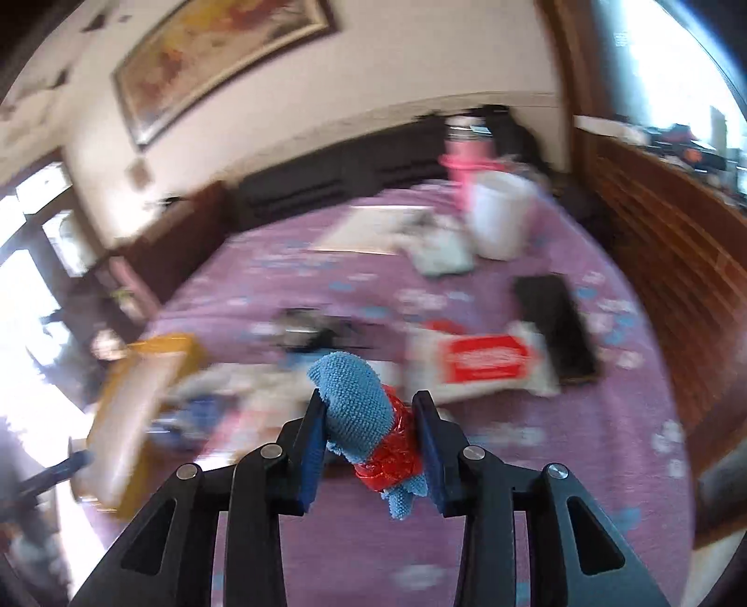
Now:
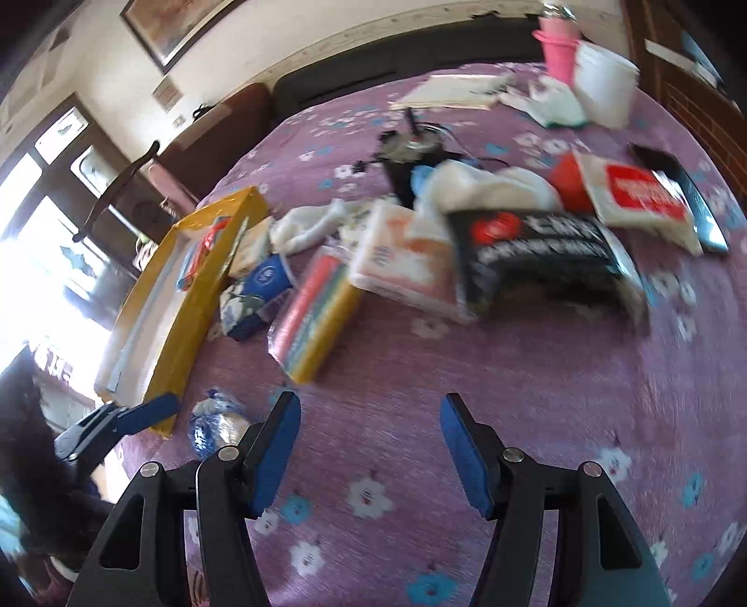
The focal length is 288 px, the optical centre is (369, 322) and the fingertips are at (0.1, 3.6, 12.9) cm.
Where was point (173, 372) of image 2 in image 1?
[134, 470]
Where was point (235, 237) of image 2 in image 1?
[176, 373]
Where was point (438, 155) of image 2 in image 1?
[316, 338]
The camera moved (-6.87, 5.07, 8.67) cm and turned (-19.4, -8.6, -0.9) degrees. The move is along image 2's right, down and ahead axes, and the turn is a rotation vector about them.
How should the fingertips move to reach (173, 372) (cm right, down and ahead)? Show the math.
Match in image 1: (134, 470)
Lens distortion: too large to triangulate
Estimated depth ≈ 22.3 cm
Right of the camera ≈ -18.4 cm
Down from the camera ≈ 4.7 cm
From the fingertips = (right, down, depth) - fingertips = (-18.4, 4.7, 22.3) - (0.1, 3.6, 12.9) = (-18.5, 1.1, 9.4) cm
Between the fingers? no
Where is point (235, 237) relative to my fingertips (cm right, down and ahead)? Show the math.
Match in image 1: (176, 373)
Lens distortion: too large to triangulate
Estimated depth ≈ 29.5 cm
Right of the camera ≈ -15.3 cm
Down from the camera ≈ -9.7 cm
From the fingertips = (right, down, depth) - fingertips = (-15.3, -9.7, 29.5) - (0.1, 3.6, 12.9) = (-15.4, -13.3, 16.6) cm
Between the fingers? no
